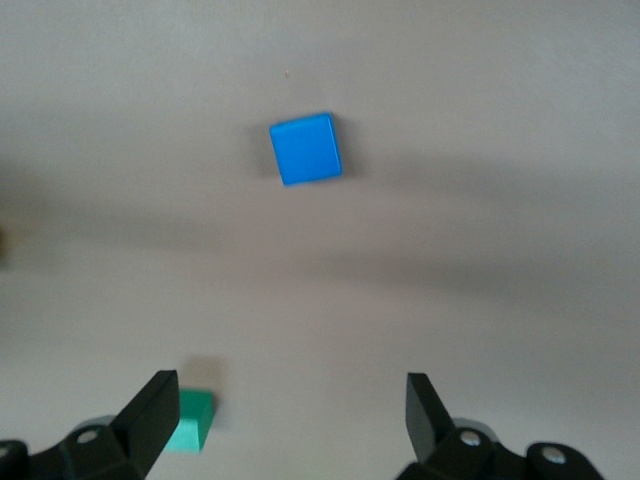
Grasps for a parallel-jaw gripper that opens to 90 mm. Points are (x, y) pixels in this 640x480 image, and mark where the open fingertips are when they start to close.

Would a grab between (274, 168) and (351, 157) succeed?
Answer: Yes

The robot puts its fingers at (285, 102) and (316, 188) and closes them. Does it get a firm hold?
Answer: Yes

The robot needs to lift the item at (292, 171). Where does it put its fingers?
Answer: [[268, 154], [349, 137]]

